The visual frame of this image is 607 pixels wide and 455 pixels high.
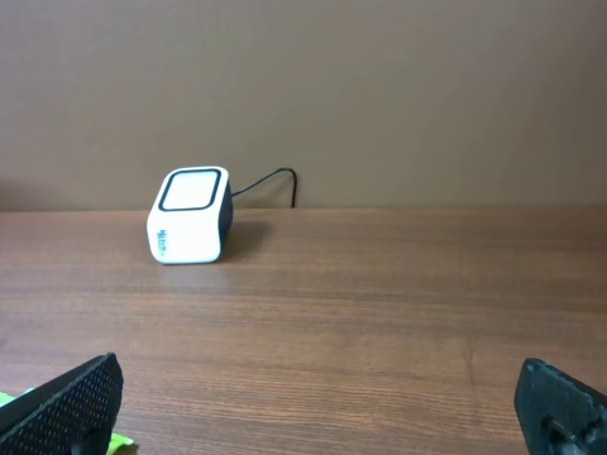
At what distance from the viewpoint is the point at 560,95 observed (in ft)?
1.668

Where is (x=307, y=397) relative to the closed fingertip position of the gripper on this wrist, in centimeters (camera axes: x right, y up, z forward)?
(0.0, -9.5, 21.8)

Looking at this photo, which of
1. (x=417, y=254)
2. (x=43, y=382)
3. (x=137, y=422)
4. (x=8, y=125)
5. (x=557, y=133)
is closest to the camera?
(x=137, y=422)

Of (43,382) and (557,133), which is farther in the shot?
(557,133)

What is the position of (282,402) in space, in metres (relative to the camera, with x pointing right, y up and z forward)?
(-0.015, -0.133, 0.311)

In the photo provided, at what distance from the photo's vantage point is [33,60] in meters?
0.608

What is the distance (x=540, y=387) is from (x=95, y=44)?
67.1 cm

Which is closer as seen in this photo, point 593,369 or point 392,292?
point 593,369

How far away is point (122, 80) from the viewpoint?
0.599 metres

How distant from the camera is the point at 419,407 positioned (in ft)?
0.965

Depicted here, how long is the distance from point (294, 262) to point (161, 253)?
0.534 feet

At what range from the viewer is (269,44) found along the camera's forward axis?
0.543 m

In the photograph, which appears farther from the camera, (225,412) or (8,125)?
(8,125)

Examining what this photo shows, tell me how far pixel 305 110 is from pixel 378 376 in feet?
1.248

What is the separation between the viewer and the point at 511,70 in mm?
505

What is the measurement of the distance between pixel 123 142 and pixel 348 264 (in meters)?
0.410

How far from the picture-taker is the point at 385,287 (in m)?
0.431

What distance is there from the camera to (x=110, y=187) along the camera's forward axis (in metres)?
0.684

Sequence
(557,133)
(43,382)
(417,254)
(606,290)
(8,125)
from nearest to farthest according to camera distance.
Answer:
(43,382) < (606,290) < (417,254) < (557,133) < (8,125)

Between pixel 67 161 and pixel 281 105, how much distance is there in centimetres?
37.1

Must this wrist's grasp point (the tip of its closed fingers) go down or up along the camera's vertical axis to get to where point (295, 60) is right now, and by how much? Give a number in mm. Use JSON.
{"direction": "up", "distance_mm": 258}

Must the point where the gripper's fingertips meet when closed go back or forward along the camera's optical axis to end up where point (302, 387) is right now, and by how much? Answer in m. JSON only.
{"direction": "forward", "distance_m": 0.227}

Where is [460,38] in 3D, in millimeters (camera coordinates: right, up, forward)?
(197, 235, 500)

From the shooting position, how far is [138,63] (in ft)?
1.916

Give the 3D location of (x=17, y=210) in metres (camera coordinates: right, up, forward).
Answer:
(-0.505, 0.030, 0.738)

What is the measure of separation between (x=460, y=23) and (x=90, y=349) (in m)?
0.545

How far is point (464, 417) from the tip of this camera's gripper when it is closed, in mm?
240
